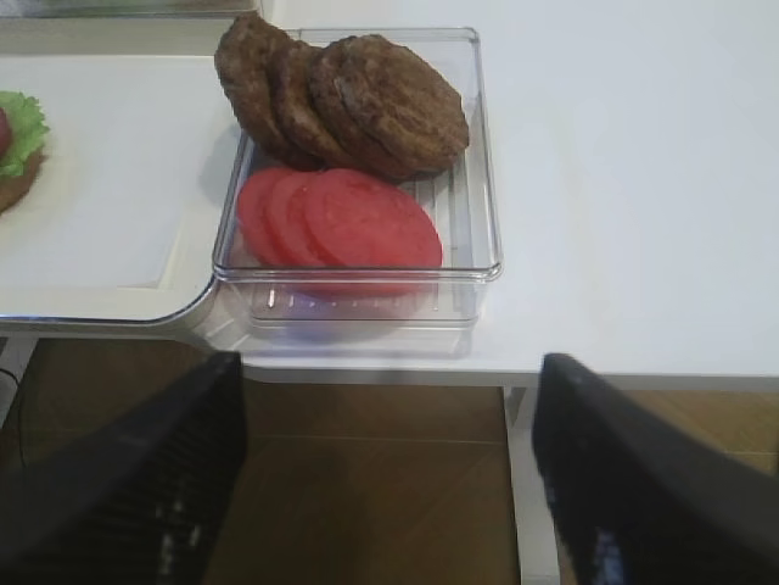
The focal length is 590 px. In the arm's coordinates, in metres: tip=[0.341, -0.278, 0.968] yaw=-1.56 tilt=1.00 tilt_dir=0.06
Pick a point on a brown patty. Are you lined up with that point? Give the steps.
Brown patty: at (396, 96)
Where the gripper would land if it went straight down: (414, 550)
Error right in the image ~ -0.003 m
Error up in the image ~ 0.233 m
Image right, in the arm's axes = (cos(yaw), sin(yaw)) = (cos(-1.56), sin(-1.56)) = (0.011, -1.000)
Image up, in the arm's axes = (-sin(yaw), cos(yaw)) = (1.000, 0.011)
Move = error right * image right + error up * image up = -0.003 * (0.011, -1.000) + 0.233 * (1.000, 0.011) = (0.233, 0.006) m
Target = tip + move = (0.341, -0.278) + (0.233, 0.006) = (0.574, -0.272) m
Length of the move = sqrt(0.233**2 + 0.006**2) = 0.233 m
Lined up (within 0.02 m)? 0.233 >= 0.02, so no
